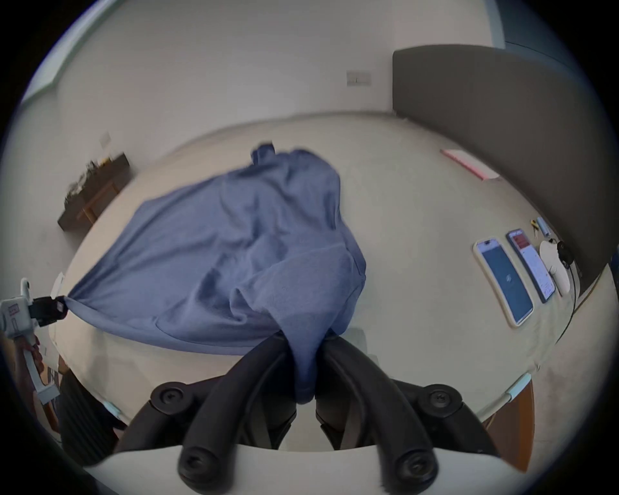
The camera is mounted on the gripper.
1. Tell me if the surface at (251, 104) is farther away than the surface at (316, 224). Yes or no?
yes
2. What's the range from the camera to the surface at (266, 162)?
It's roughly 16.8 inches from the lens.
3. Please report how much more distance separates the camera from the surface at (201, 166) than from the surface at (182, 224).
10.5 inches.
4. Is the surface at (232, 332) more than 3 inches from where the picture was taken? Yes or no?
yes
